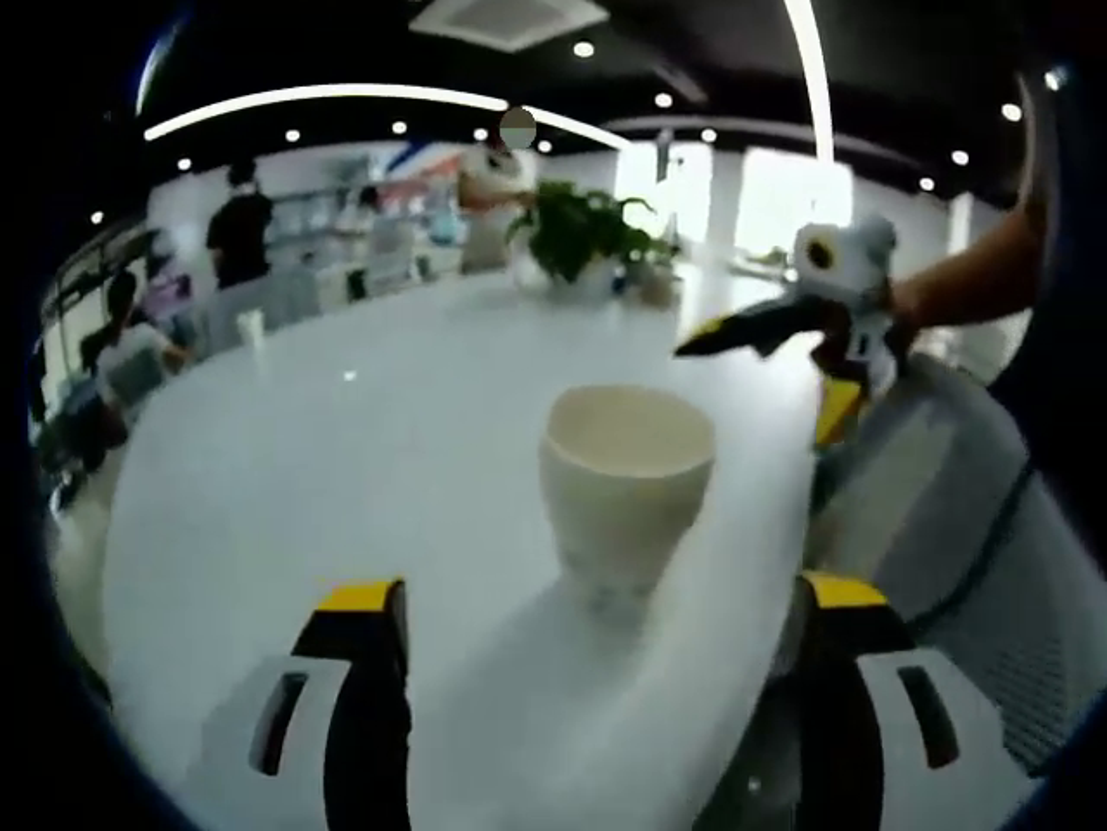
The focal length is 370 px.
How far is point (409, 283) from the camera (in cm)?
258.6
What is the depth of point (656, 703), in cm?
14.7
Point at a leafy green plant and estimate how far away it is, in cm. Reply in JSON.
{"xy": [582, 232], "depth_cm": 73.4}
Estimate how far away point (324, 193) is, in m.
3.012
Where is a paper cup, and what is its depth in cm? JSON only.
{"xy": [627, 494], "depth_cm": 12.6}
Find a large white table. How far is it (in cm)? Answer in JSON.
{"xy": [312, 468], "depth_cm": 28.1}
